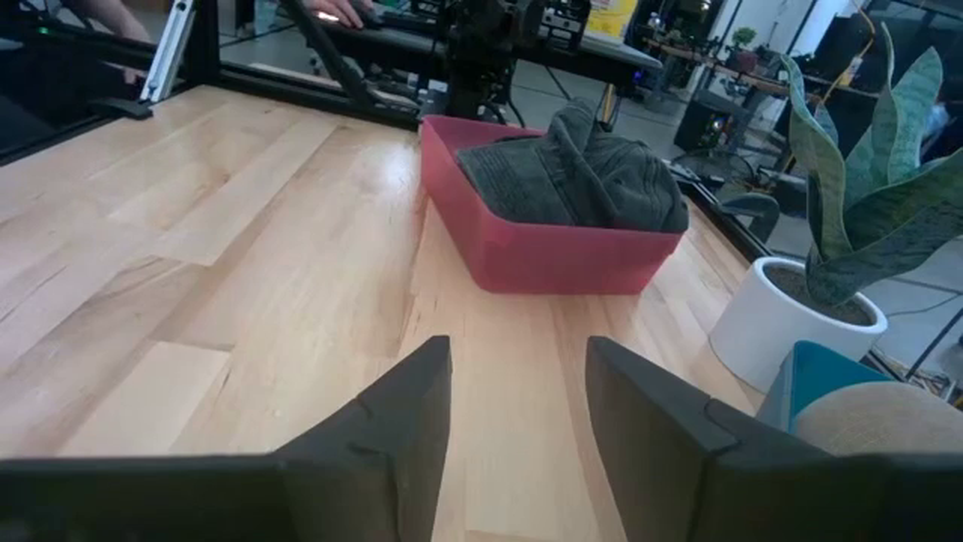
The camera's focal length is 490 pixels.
[request] How far must you still advance to be level with the red tray seen at column 560, row 259?
[reply] 11 inches or so.
[request] does the gripper need to shift right to line up with the red tray seen at column 560, row 259
[reply] yes
